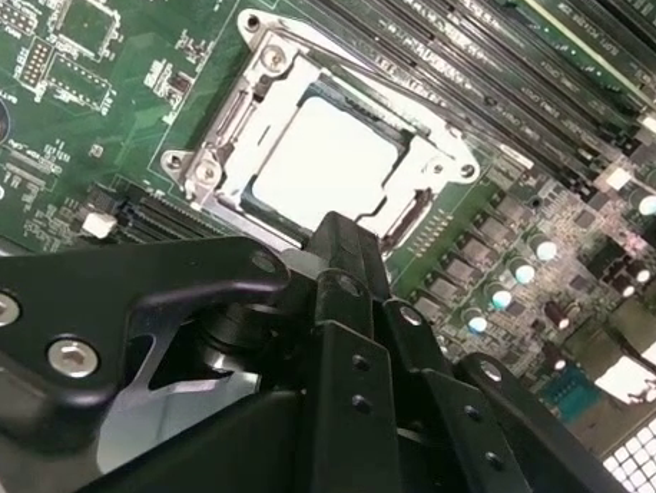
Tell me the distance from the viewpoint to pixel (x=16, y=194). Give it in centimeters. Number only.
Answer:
21.2
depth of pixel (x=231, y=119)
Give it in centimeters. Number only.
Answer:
19.9
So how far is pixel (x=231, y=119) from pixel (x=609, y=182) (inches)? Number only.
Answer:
5.3
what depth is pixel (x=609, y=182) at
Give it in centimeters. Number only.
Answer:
20.6
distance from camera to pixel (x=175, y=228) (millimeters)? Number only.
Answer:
221
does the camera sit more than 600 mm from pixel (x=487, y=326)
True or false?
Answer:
false
